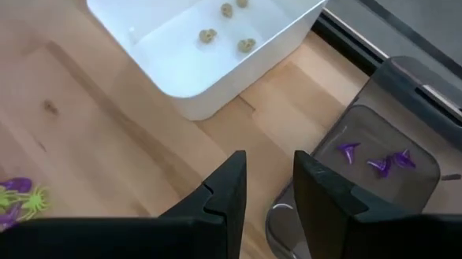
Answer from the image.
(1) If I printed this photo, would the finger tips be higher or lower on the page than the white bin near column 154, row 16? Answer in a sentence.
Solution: In the photo, the finger tips appear lower than the white bin near column 154, row 16.
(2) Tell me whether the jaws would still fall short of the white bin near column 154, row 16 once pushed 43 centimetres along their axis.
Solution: No
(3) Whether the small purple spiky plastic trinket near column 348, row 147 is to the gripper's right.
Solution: Yes
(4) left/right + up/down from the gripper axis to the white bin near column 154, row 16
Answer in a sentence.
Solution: It's 11.7 centimetres left and 6.6 centimetres up in the gripper's frame.
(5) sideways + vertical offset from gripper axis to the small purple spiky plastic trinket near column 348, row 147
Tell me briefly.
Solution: Move the gripper 9.0 centimetres right and 6.3 centimetres down.
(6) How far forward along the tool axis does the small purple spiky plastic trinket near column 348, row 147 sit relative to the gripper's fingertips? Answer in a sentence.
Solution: Depth-wise, along the approach, the small purple spiky plastic trinket near column 348, row 147 lies in front of the fingers by 14.5 centimetres.
